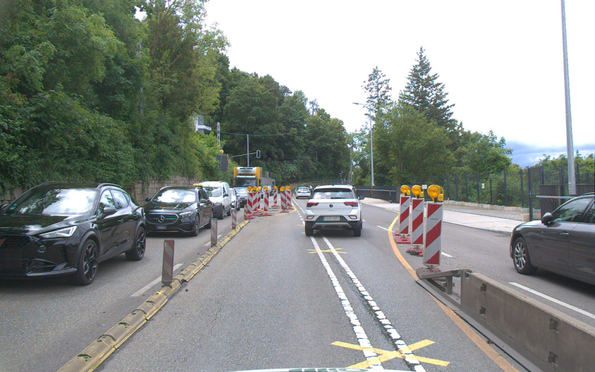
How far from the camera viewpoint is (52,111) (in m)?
13.6

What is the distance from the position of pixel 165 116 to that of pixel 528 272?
25.3m

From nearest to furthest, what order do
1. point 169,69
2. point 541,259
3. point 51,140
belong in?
1. point 541,259
2. point 51,140
3. point 169,69

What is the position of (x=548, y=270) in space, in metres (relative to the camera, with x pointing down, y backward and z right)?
(1.49, -8.96, 4.40)

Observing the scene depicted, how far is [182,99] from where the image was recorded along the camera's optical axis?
1300 inches

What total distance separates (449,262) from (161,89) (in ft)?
90.6

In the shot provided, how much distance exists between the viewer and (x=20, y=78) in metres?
12.7

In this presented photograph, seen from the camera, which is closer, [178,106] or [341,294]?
[341,294]

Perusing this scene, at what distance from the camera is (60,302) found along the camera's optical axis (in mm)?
6605

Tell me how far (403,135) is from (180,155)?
2065 cm

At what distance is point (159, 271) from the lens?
29.8 feet

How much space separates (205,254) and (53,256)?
4.52 meters

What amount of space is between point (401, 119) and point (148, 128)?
83.8 ft

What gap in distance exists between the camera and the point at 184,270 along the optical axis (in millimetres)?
9200

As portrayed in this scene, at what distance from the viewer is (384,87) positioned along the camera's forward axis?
6686 centimetres

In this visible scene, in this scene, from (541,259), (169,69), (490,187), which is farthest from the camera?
(490,187)

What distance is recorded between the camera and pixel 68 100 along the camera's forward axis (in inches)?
531

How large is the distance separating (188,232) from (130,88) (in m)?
9.24

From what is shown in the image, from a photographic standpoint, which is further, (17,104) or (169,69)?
(169,69)

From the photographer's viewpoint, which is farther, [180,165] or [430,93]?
[430,93]

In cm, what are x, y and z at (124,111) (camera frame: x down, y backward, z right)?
(-294, -2172, -772)

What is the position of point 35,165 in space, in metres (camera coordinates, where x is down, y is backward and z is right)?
(-0.46, -13.91, -7.43)

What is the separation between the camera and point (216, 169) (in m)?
48.3
